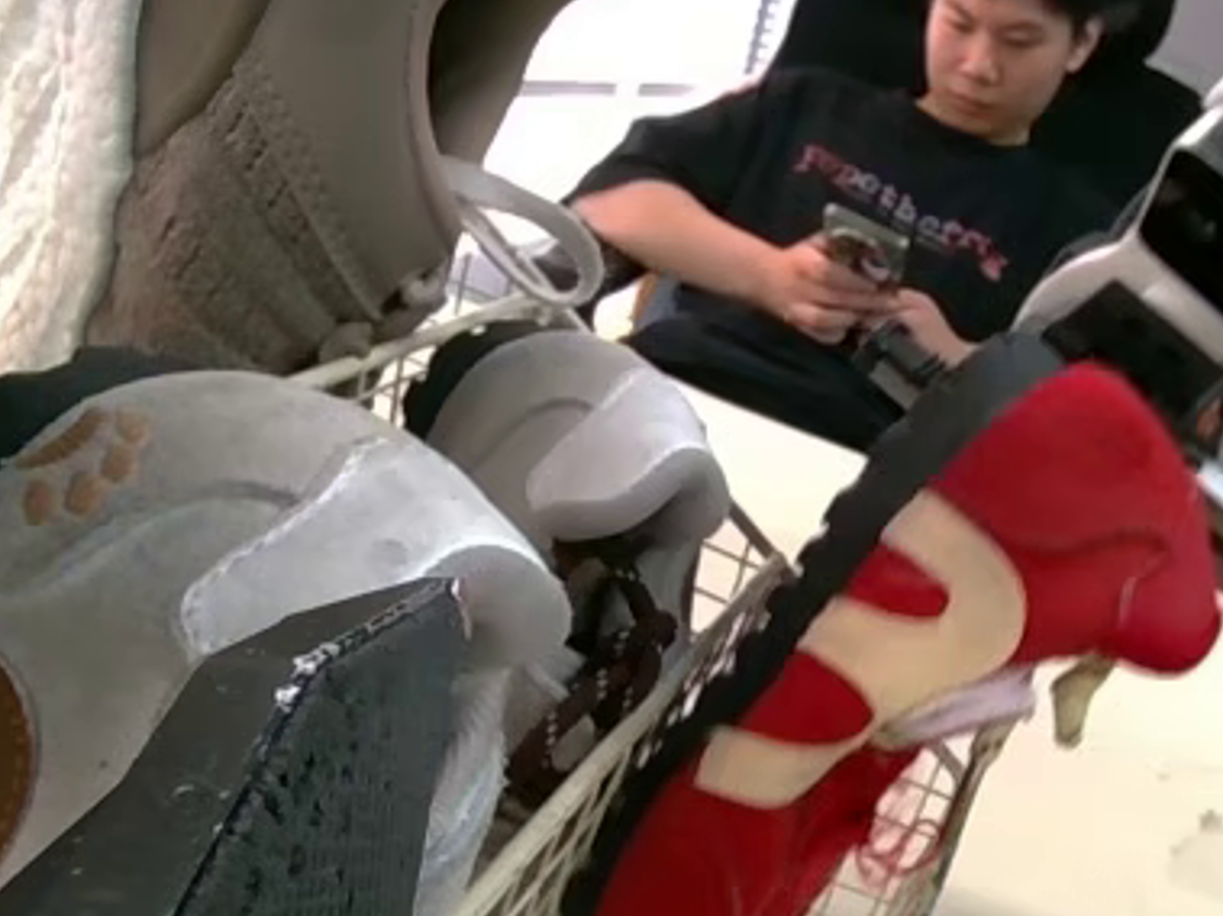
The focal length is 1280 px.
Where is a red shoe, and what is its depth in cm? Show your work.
Location: (1024, 527)
Opposite edges: (565, 899), (1170, 447)
Size in pixels = sqrt((1170 - 565)^2 + (899 - 447)^2) = 755 px
Real size ≈ 14.0 cm
Depth = focal length * real size / size in pixels = 1280 * 14.0 / 755 = 23.7 cm
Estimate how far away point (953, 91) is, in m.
1.22
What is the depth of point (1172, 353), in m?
0.28
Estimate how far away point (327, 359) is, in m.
0.24
